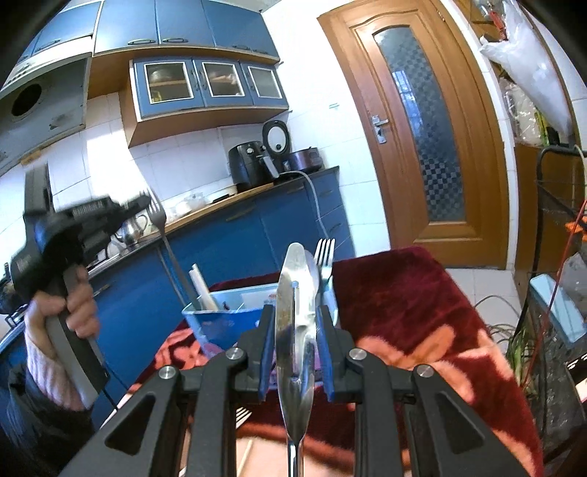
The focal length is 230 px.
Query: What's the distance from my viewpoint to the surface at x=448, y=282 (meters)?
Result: 0.311 meters.
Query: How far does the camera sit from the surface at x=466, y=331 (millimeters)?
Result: 224 millimeters.
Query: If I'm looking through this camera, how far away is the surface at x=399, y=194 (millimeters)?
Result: 1272 millimeters.
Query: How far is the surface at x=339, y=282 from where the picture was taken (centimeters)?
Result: 44.7 centimeters.
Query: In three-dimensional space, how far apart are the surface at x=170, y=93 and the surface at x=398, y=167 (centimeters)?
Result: 134.3 centimeters.
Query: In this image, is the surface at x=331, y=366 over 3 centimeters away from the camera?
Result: Yes.
